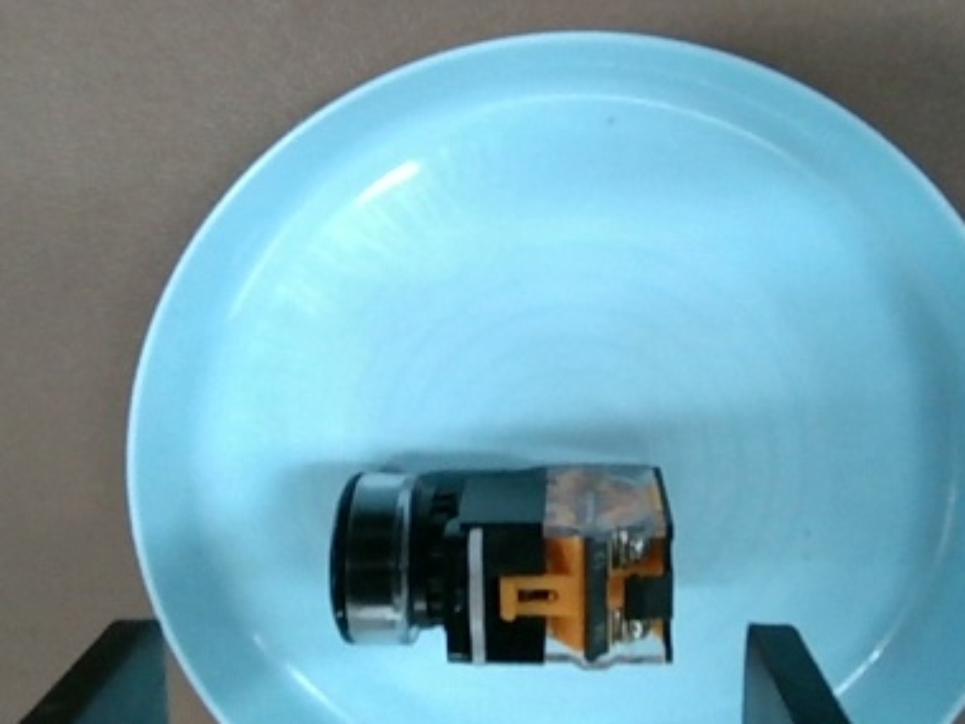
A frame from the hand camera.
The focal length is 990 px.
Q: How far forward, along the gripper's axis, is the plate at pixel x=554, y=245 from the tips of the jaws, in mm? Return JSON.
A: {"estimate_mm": 48}
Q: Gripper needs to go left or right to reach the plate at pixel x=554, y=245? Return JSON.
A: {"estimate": "right"}
